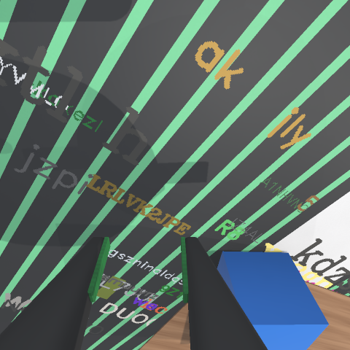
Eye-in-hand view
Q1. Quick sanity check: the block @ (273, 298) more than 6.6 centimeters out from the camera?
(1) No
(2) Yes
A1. (2) Yes

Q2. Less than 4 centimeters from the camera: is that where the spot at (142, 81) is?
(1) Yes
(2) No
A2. (2) No

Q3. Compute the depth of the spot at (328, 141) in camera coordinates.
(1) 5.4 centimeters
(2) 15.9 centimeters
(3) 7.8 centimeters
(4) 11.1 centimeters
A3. (4) 11.1 centimeters

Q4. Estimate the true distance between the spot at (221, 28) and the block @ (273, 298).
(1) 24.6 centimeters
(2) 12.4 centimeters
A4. (2) 12.4 centimeters

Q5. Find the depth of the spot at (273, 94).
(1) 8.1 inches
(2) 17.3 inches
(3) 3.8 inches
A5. (3) 3.8 inches

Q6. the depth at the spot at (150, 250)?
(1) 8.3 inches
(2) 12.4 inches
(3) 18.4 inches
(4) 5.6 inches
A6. (4) 5.6 inches

